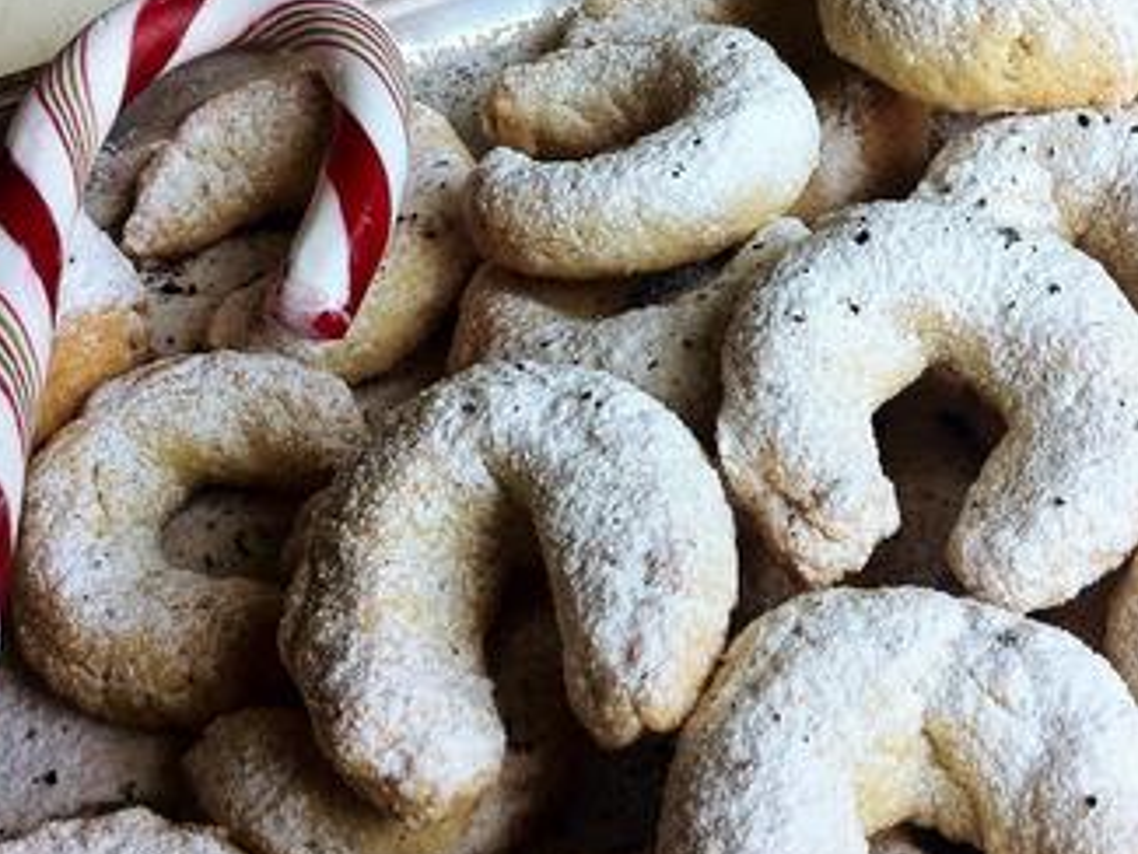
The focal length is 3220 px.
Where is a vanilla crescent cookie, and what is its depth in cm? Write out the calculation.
Location: (463, 558)
Endpoints: (313, 715), (695, 442)
Apparent span = sqrt((695 - 313)^2 + (715 - 442)^2) = 470 px
Real span ≈ 5.2 cm
Distance = focal length * real span / apparent span = 3220 * 5.2 / 470 = 35.6 cm
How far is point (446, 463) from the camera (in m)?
0.365
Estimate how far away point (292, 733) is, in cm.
36.6
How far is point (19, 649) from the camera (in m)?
0.388
